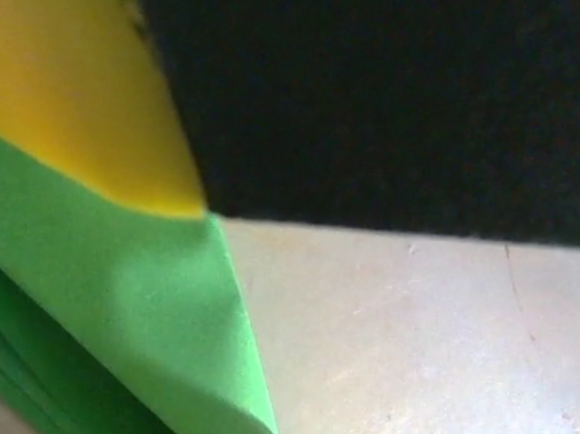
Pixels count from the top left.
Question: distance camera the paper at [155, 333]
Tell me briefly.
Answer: The range from the camera to the paper at [155, 333] is 78 mm.

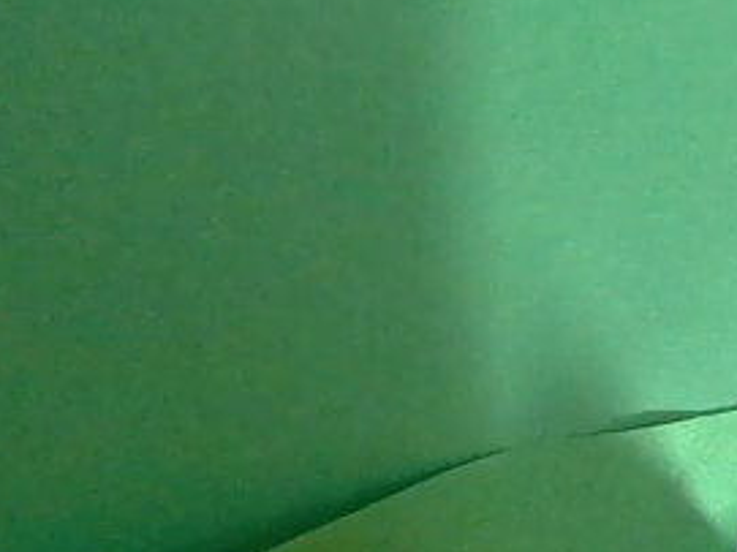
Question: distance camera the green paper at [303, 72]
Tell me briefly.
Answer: The range from the camera to the green paper at [303, 72] is 64 mm.

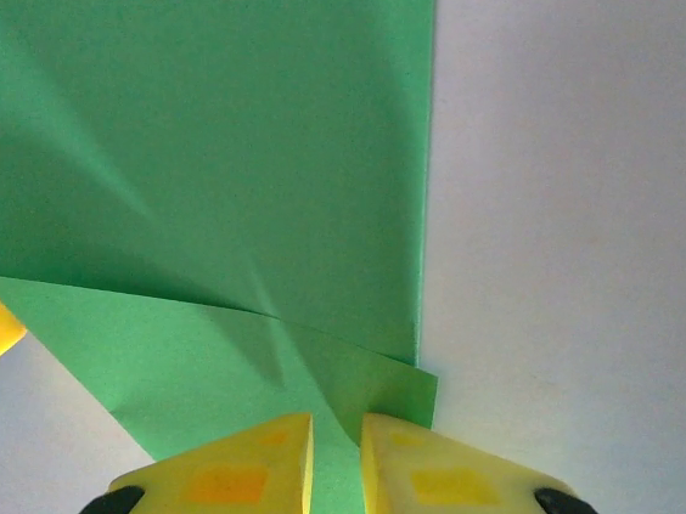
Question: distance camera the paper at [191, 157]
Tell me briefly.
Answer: The range from the camera to the paper at [191, 157] is 90 mm.

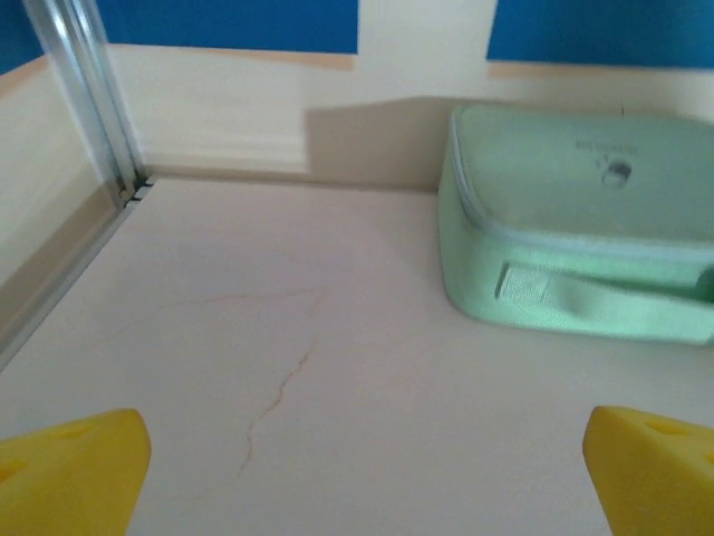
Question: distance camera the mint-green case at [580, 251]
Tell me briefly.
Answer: The range from the camera to the mint-green case at [580, 251] is 283 mm.

